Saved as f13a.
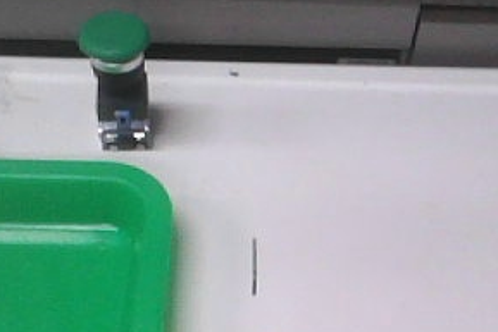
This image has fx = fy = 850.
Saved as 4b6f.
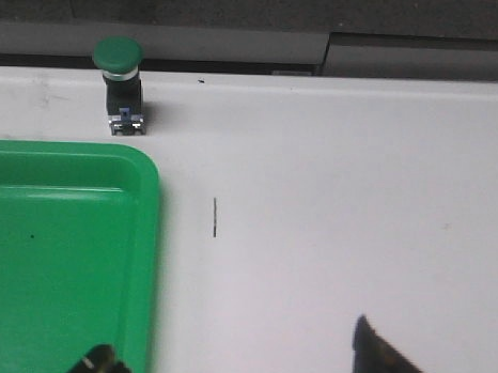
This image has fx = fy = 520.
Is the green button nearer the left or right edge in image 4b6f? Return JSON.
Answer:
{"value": "left"}
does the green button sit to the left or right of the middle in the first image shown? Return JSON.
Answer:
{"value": "left"}
